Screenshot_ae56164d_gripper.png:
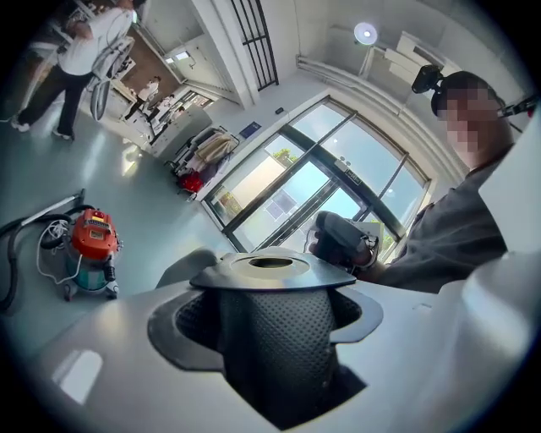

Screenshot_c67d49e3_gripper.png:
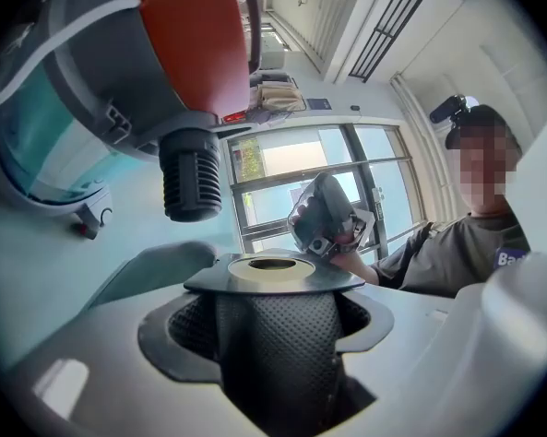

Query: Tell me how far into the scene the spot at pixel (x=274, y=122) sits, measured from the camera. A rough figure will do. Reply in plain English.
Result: The distance from the camera to the spot at pixel (x=274, y=122) is 1.8m.
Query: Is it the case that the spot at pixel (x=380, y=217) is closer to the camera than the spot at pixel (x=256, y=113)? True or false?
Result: false
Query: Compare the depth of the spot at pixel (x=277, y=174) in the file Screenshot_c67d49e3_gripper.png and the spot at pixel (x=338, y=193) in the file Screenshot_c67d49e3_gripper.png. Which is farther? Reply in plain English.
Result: In terms of distance to the camera, between the spot at pixel (x=277, y=174) in the file Screenshot_c67d49e3_gripper.png and the spot at pixel (x=338, y=193) in the file Screenshot_c67d49e3_gripper.png the larger belongs to the spot at pixel (x=277, y=174) in the file Screenshot_c67d49e3_gripper.png.
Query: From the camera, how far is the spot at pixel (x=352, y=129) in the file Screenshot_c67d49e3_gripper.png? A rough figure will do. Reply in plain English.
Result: The distance from the camera to the spot at pixel (x=352, y=129) in the file Screenshot_c67d49e3_gripper.png is 2.4m.
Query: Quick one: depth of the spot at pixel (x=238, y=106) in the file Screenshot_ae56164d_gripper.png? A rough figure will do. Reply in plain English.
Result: Relative to the camera, the spot at pixel (x=238, y=106) in the file Screenshot_ae56164d_gripper.png sits at a depth of 2.7m.
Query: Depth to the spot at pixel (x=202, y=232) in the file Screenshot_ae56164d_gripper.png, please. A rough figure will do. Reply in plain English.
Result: The range from the camera to the spot at pixel (x=202, y=232) in the file Screenshot_ae56164d_gripper.png is 1.9m.
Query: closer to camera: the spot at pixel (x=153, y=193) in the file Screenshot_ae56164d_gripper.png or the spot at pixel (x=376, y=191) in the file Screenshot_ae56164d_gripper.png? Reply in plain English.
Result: Between the spot at pixel (x=376, y=191) in the file Screenshot_ae56164d_gripper.png and the spot at pixel (x=153, y=193) in the file Screenshot_ae56164d_gripper.png, the nearer to the camera turns out to be the spot at pixel (x=153, y=193) in the file Screenshot_ae56164d_gripper.png.
